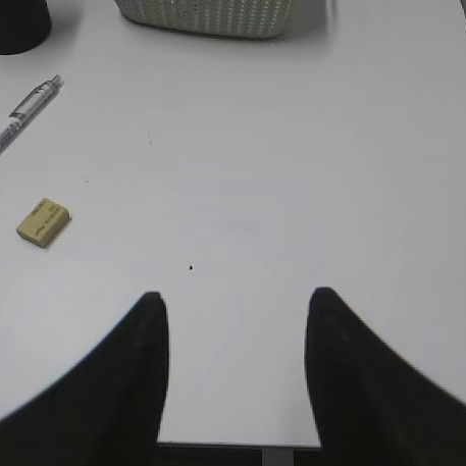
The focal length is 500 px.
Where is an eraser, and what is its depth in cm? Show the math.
Pixel: (43, 223)
Endpoints: (29, 241), (60, 204)
Apparent size = √((60 − 29)² + (241 − 204)²) = 48 px
Real size ≈ 3.4 cm
Distance = focal length × real size ÷ apparent size = 500 × 3.4 ÷ 48 = 35.4 cm
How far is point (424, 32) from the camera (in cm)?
51.9
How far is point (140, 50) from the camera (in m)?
0.467
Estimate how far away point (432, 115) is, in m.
0.458
